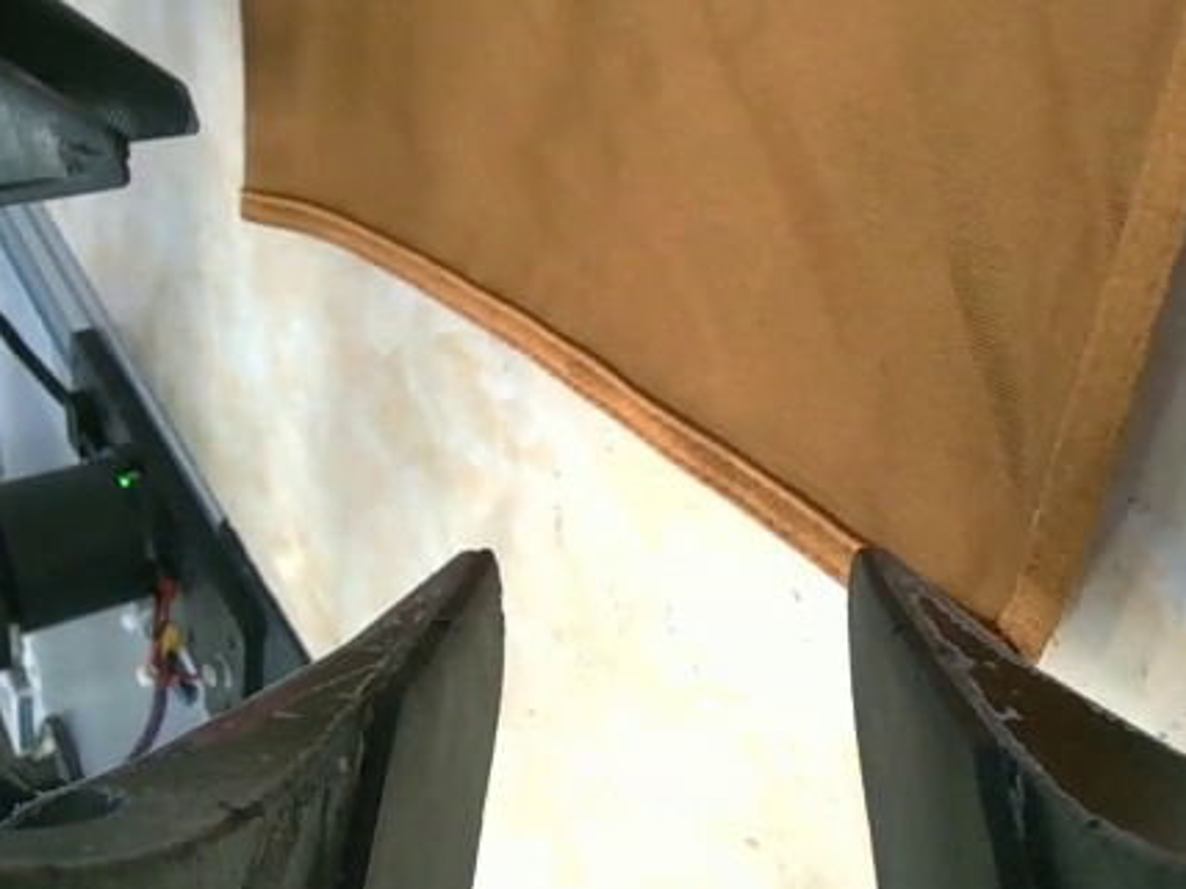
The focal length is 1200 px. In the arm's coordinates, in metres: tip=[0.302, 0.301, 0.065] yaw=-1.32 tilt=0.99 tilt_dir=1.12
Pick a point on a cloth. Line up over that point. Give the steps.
Cloth: at (744, 18)
Going straight down, the gripper lands at: (895, 494)
Gap right in the image ≈ -0.035 m
Gap up in the image ≈ 0.067 m
Image right, in the arm's axes = (cos(yaw), sin(yaw)) = (cos(-1.32), sin(-1.32)) = (0.248, -0.969)
Image up, in the arm's axes = (-sin(yaw), cos(yaw)) = (0.969, 0.248)
Move = gap right × image right + gap up × image up = -0.035 × (0.248, -0.969) + 0.067 × (0.969, 0.248) = (0.056, 0.051) m
Goal = tip + move = (0.302, 0.301) + (0.056, 0.051) = (0.358, 0.352) m
Distance to move = √(0.056² + 0.051²) = 0.076 m
Lined up already (within 0.02 m)? 0.076 ≥ 0.02, so no
